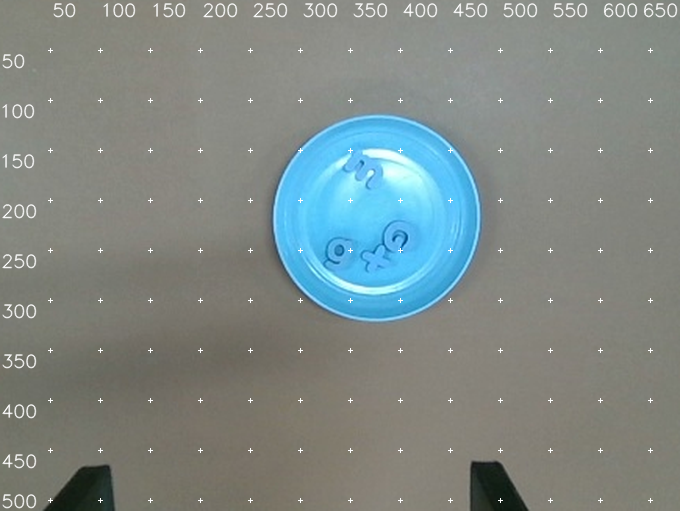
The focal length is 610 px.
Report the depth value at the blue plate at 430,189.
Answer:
~59.5cm
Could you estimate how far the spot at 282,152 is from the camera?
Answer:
~59.1cm
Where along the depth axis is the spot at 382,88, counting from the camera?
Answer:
~58.3cm
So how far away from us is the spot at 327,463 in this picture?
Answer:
~64.2cm
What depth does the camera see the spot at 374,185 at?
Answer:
~59.4cm
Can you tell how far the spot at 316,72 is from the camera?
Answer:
~57.9cm
